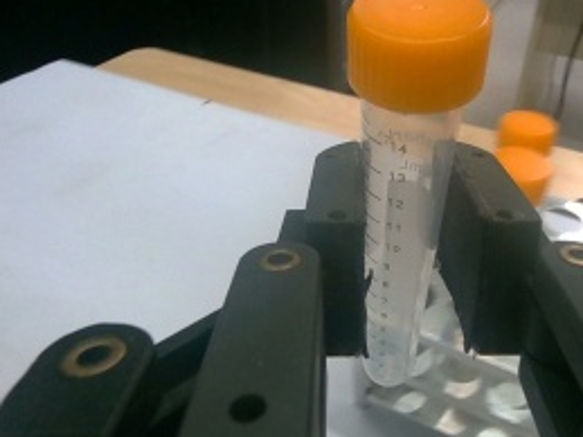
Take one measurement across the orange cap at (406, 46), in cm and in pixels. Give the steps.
Real size ≈ 1.7 cm
Edge pixels: (350, 46), (487, 46)
Apparent size = 487 - 350 = 137 px
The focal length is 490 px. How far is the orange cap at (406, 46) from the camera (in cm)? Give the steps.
Depth = focal length · real size / apparent size = 490 · 1.7 / 137 = 6.1 cm
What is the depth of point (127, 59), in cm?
57.4
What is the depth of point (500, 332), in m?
0.081
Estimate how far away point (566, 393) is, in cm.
7.0
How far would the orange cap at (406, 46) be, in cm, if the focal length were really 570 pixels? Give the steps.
Depth = focal length · real size / apparent size = 570 · 1.7 / 137 = 7.1 cm
